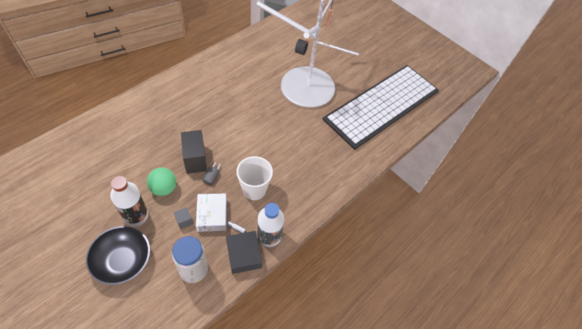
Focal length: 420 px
From the viewpoint of this photo, the jar located at (190, 259) is 808 millimetres away.
From the viewpoint of this photo, the box located at (243, 252) is 913 millimetres away.
A straight line from the jar located at (190, 259) to the cup located at (254, 176) would be 295 millimetres long.
The extra depth of the keyboard located at (379, 106) over the cup located at (254, 176) is 161 millimetres.
The camera is separated from the spot at pixel (188, 125) by 1129 millimetres.
Along the camera's viewing axis, the spot at pixel (193, 180) is 1038 millimetres out.
In camera coordinates, the spot at pixel (368, 25) has a depth of 1418 millimetres.
The z-distance from the camera to the spot at pixel (419, 210) is 1951 millimetres.
